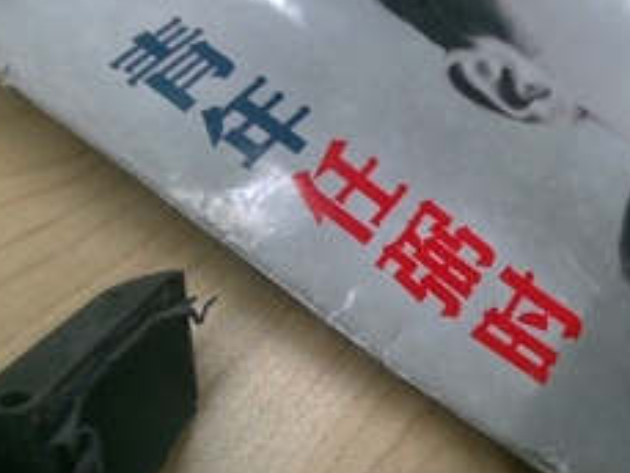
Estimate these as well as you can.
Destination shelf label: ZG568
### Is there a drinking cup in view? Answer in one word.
No

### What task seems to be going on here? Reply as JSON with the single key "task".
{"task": "reaching for a book or magazine on a table"}

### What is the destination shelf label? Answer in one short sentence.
The destination shelf label is ZG568.

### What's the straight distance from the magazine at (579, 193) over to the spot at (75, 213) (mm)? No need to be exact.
Straight line: 94 mm.

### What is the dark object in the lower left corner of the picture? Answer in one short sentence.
It looks like a black gripper finger.

